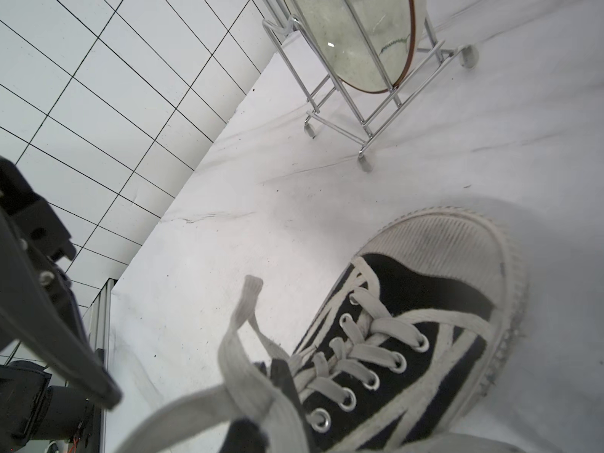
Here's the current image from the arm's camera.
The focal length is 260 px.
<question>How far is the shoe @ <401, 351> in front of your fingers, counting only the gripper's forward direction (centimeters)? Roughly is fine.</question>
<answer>3</answer>
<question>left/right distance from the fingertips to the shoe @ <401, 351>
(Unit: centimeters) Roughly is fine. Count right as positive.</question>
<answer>7</answer>
